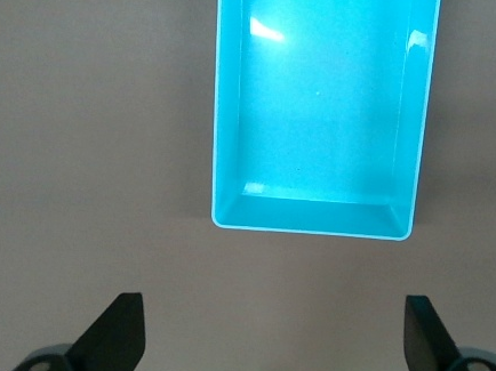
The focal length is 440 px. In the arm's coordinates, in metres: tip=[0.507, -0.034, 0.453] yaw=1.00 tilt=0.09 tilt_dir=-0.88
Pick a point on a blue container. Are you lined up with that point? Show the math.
Blue container: pixel (230, 93)
Where the gripper would land: (303, 141)
Error right in the picture ≈ -0.091 m
Error up in the picture ≈ 0.070 m
Picture right, in the arm's axes = (cos(yaw), sin(yaw)) = (cos(1.00), sin(1.00)) = (0.540, 0.841)
Picture up, in the arm's axes = (-sin(yaw), cos(yaw)) = (-0.841, 0.540)
Move = error right × picture right + error up × picture up = -0.091 × (0.540, 0.841) + 0.070 × (-0.841, 0.540) = (-0.108, -0.039) m
New position = tip + move = (0.507, -0.034) + (-0.108, -0.039) = (0.399, -0.073) m
Distance to move = √((-0.108)² + (-0.039)²) = 0.115 m
Lined up (within 0.02 m)? 0.115 ≥ 0.02, so no
